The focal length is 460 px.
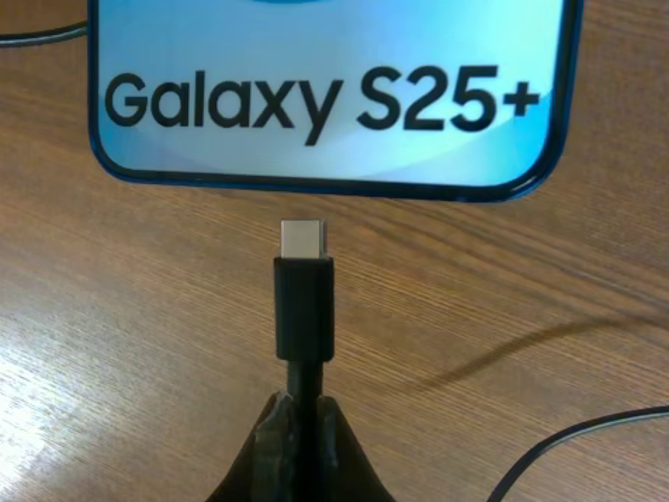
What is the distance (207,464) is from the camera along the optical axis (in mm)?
281

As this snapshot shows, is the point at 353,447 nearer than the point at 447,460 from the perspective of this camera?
Yes

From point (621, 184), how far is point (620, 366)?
104mm

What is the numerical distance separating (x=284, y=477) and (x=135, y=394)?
0.27 m

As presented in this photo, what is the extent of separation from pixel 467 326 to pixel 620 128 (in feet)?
0.49

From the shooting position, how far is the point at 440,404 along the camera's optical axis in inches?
10.59

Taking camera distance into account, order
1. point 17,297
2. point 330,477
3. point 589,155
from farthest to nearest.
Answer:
1. point 17,297
2. point 589,155
3. point 330,477

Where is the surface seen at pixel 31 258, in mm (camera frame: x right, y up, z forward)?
(-225, -5, 325)

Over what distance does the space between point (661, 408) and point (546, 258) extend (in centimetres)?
9.7

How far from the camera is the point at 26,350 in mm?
312

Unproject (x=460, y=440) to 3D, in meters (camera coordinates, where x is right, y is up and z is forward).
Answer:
(0.071, -0.108, 0.264)

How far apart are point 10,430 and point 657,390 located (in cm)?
40.6

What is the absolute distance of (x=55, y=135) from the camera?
13.35 inches

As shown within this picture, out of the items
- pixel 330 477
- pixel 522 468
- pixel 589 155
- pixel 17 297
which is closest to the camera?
pixel 330 477

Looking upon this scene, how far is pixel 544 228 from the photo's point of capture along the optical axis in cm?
27.6

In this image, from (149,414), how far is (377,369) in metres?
0.15

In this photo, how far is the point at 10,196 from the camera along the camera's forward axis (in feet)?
1.10

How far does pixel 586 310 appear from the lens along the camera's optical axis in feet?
0.87

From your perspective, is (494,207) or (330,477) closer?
(330,477)

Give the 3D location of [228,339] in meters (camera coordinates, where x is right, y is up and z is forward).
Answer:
(-0.069, -0.057, 0.292)

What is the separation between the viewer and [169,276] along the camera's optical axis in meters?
0.31

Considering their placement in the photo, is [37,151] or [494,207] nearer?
[494,207]

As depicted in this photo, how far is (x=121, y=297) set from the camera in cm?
30.8
